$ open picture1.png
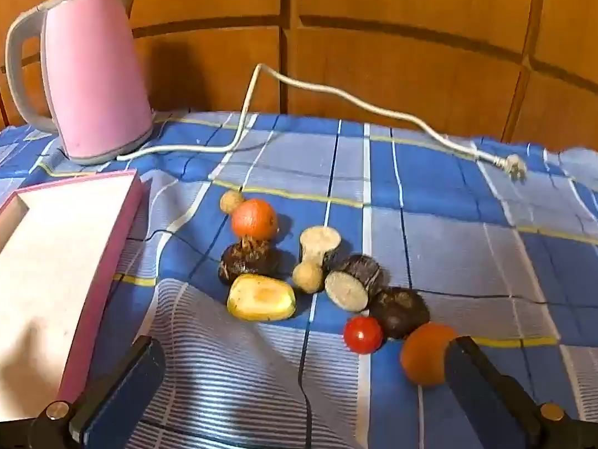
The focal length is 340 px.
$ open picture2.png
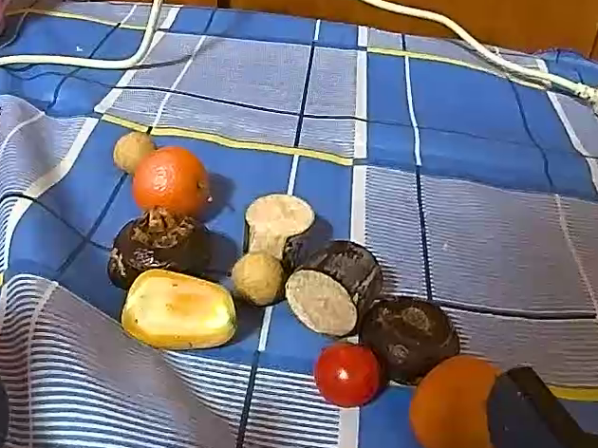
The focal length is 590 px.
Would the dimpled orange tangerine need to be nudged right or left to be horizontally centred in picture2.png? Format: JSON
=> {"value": "right"}
